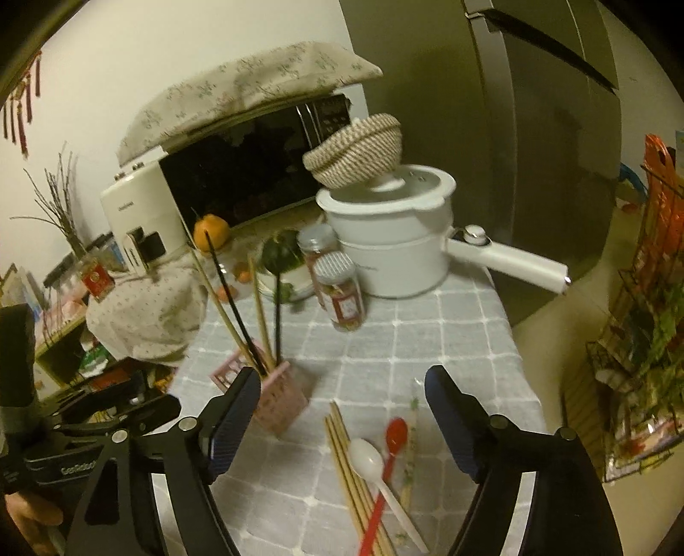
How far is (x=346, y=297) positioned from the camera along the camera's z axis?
0.374m

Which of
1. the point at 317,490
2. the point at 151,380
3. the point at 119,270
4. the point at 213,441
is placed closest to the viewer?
the point at 213,441

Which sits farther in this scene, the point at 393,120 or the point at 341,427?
the point at 393,120

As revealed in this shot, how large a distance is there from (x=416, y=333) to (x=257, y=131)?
506 millimetres

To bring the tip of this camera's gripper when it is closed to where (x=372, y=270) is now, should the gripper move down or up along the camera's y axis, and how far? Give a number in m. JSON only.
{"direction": "up", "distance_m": 0.084}

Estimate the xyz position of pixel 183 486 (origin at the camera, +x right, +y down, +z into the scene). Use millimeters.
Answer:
(-42, 49, 47)

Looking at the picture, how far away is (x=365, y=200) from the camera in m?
0.376

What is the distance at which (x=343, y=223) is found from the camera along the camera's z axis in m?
0.375

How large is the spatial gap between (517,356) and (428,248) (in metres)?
0.208

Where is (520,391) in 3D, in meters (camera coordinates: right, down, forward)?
(0.227, 0.116, 0.270)

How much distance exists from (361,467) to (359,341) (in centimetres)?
19.6

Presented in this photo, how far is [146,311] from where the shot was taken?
0.581 metres

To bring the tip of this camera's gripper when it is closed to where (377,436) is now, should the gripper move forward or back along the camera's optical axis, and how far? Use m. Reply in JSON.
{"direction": "forward", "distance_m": 0.157}

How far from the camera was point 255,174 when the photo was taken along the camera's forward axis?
510 millimetres

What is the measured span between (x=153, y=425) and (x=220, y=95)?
0.562m

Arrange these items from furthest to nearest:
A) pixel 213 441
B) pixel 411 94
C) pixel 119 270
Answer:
pixel 119 270 → pixel 411 94 → pixel 213 441

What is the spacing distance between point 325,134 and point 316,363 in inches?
18.79

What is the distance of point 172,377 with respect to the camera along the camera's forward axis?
66.8 cm

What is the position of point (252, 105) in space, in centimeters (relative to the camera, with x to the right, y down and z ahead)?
(-18.9, -40.3, 41.0)

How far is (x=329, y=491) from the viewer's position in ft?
0.793

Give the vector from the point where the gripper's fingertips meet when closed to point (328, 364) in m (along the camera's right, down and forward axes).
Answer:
(-0.024, 0.058, 0.254)

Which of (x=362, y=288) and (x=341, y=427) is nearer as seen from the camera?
(x=341, y=427)

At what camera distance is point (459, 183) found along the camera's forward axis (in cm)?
52.0

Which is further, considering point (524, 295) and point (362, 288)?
point (524, 295)

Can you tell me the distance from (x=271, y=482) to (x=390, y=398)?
0.617 ft

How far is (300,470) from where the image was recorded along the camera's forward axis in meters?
0.267

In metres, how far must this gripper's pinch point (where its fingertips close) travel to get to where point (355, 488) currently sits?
0.201
